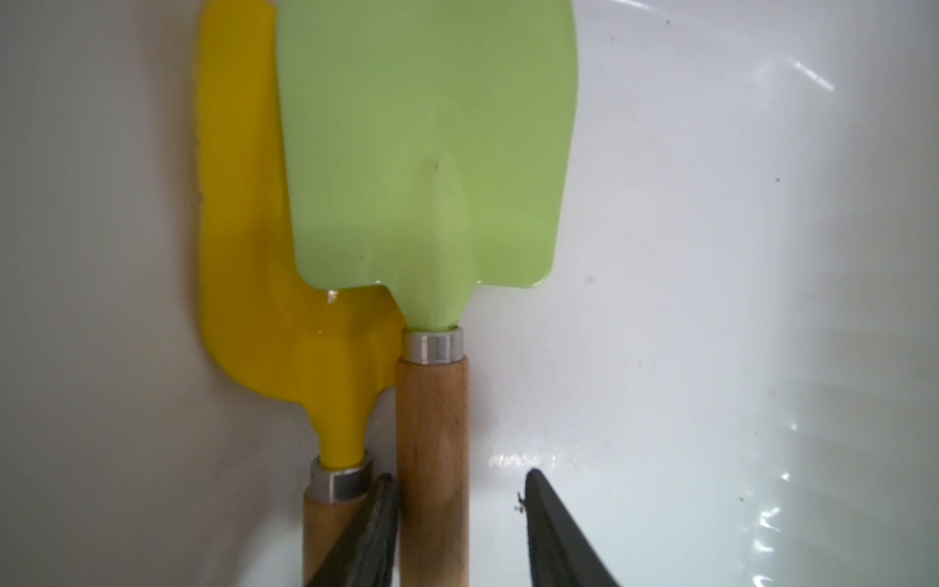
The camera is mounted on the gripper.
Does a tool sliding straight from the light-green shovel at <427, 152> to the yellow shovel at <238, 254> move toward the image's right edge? no
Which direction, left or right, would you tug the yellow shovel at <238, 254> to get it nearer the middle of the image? right
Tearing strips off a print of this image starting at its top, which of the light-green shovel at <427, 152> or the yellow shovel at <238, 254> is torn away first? the light-green shovel
